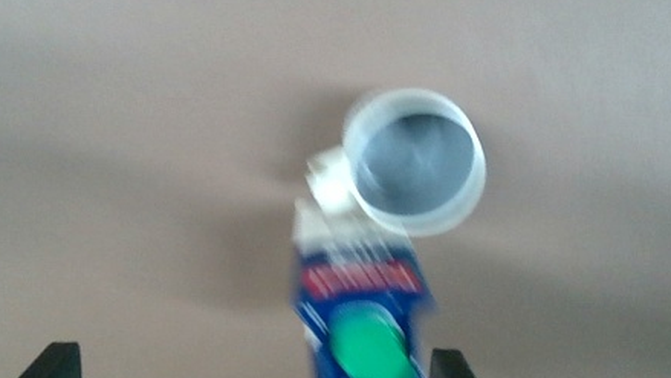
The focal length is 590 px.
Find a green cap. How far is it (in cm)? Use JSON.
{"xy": [369, 348], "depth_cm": 28.8}
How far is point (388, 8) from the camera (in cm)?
43.1
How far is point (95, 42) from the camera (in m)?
0.448
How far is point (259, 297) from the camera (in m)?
0.476
